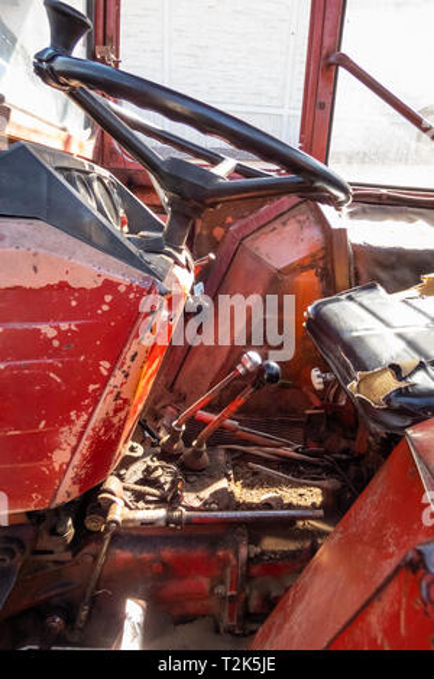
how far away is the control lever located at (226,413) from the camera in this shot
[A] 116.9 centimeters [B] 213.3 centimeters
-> [A] 116.9 centimeters
